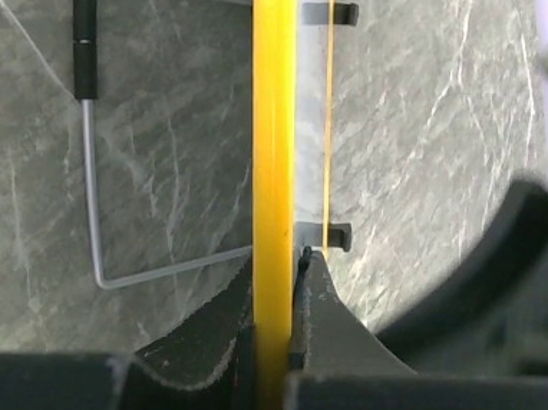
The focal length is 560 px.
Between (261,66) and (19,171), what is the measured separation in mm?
206

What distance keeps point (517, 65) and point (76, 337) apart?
20.35 inches

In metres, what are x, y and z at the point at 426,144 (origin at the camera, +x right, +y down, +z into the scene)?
(0.134, -0.054, 0.485)

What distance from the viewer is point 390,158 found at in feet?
1.478

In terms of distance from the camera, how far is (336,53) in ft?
1.274

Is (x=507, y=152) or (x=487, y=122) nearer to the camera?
(x=487, y=122)

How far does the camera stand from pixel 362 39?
0.403 meters

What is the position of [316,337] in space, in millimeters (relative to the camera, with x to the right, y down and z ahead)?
(7, 20, 86)

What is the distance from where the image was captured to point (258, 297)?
0.299 ft

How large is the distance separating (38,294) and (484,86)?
0.449 m

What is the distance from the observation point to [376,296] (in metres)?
0.468

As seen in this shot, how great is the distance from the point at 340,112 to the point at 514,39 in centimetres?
28.9

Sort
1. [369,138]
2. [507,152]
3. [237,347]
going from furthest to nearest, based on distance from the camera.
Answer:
1. [507,152]
2. [369,138]
3. [237,347]

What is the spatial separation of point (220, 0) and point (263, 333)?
26.4 centimetres

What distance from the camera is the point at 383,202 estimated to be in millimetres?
454

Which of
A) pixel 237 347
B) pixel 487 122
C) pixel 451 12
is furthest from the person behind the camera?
pixel 487 122

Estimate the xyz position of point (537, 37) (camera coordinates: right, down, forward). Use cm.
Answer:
(29.8, -18.9, 61.1)

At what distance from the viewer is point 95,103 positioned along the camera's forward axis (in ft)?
0.903

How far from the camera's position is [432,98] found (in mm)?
479

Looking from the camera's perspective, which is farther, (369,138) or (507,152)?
(507,152)

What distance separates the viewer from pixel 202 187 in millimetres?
327

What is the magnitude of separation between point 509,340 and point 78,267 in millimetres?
203

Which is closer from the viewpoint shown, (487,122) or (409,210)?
(409,210)
